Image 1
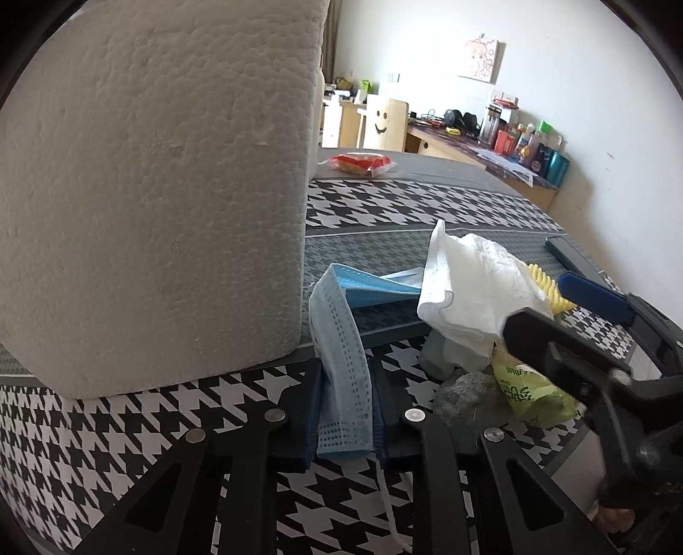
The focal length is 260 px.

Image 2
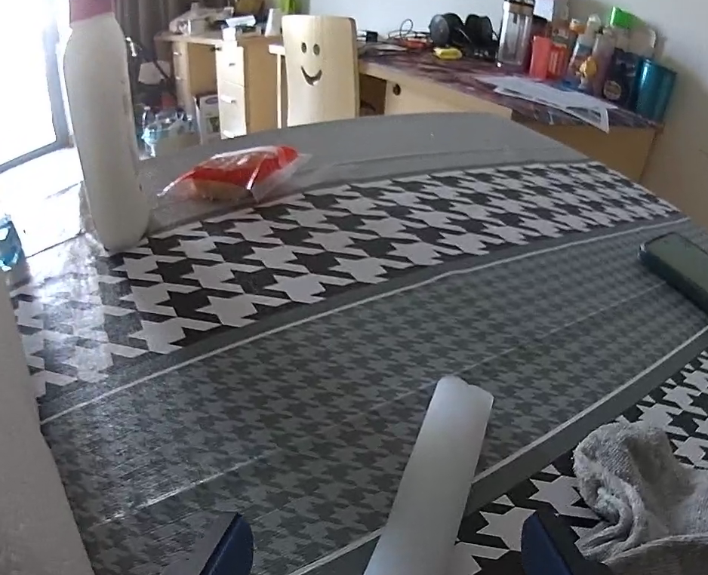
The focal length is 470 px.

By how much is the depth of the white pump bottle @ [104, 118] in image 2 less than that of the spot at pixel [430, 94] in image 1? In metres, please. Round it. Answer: 1.07 metres.
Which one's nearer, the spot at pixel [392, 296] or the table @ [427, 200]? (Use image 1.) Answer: The spot at pixel [392, 296].
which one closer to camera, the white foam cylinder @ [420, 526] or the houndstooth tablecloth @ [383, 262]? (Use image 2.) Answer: The white foam cylinder.
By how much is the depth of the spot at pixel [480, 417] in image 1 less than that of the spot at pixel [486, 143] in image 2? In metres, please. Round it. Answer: 0.36 metres.
